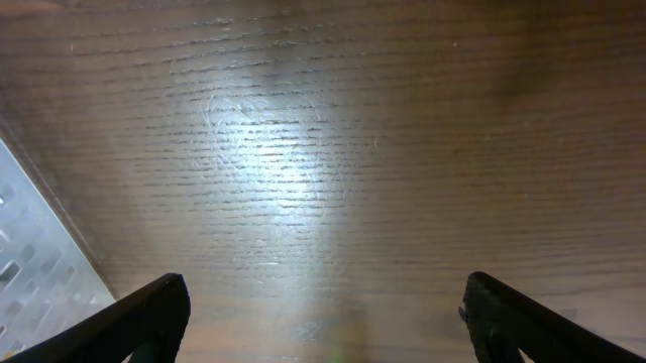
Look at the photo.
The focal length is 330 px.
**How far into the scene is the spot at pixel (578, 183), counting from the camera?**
147 mm

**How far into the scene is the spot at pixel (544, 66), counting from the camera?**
118 mm

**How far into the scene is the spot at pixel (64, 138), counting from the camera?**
143 mm

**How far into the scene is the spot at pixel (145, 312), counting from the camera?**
74 mm

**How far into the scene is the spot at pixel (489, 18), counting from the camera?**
109 mm

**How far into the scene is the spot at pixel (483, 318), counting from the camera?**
84 mm

